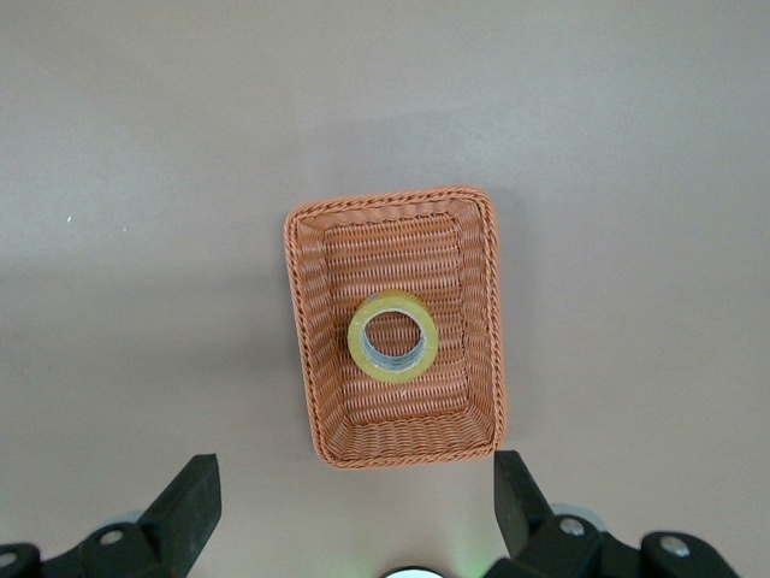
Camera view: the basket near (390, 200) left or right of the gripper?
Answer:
That's right.
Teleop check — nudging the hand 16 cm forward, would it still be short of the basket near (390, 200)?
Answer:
Yes
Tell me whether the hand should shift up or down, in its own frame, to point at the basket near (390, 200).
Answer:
Move the gripper up.
